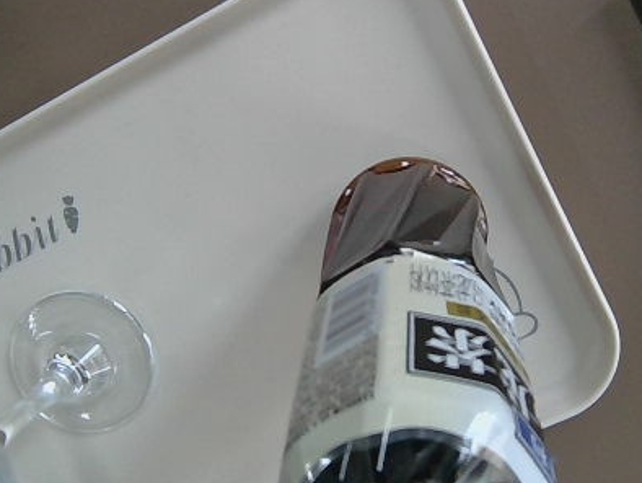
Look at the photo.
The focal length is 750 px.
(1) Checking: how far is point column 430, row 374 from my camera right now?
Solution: 160 mm
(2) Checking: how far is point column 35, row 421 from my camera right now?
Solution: 370 mm
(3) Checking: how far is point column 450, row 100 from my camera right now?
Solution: 310 mm
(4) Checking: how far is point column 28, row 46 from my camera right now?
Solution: 331 mm
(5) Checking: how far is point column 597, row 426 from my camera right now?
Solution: 333 mm
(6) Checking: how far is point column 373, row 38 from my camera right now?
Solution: 309 mm
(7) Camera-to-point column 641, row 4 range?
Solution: 293 mm
